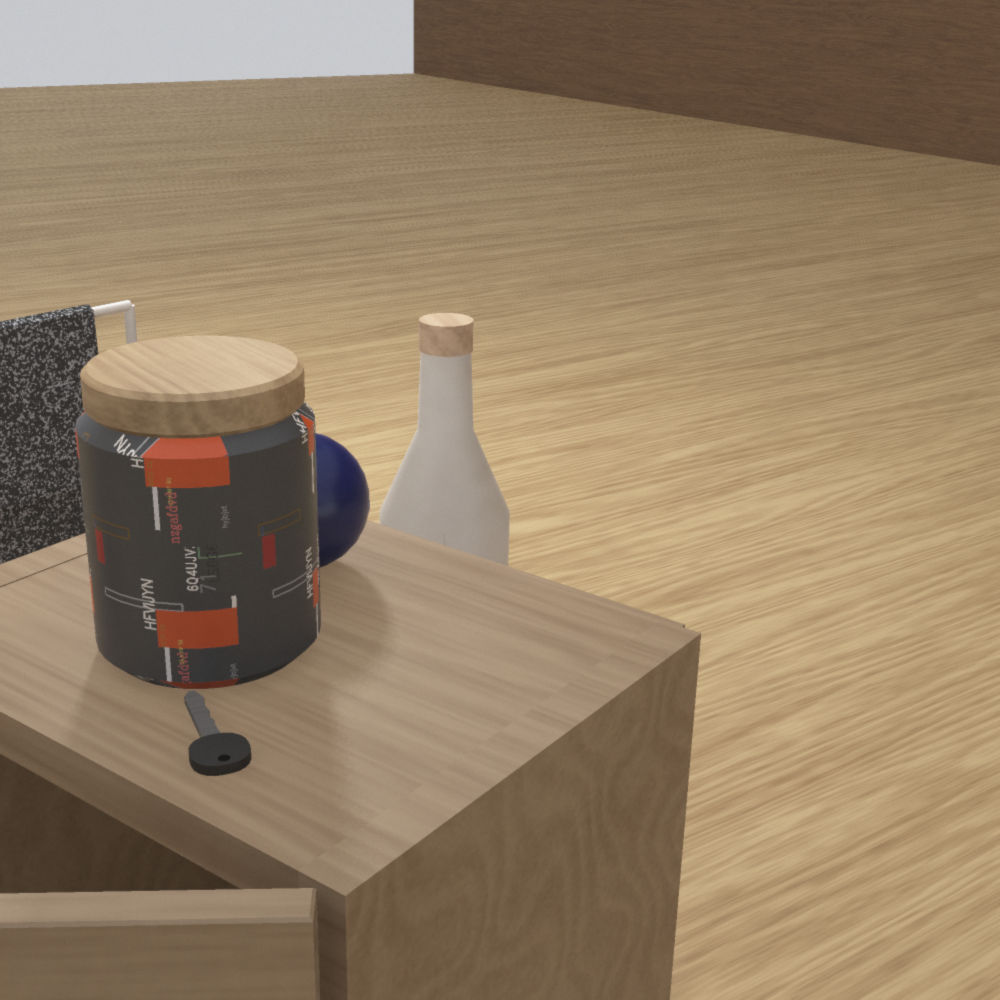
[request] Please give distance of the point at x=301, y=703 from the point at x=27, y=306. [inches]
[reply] 65.4 inches
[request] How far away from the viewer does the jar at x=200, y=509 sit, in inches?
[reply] 17.5 inches
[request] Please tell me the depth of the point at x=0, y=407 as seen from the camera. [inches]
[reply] 32.4 inches
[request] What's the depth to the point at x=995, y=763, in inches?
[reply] 35.8 inches
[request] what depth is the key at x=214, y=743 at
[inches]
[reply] 17.1 inches
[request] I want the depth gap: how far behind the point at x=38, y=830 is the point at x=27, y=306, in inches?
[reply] 54.4 inches
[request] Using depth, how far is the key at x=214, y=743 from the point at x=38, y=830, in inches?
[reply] 7.9 inches
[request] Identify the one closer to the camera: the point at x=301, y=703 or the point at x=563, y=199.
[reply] The point at x=301, y=703
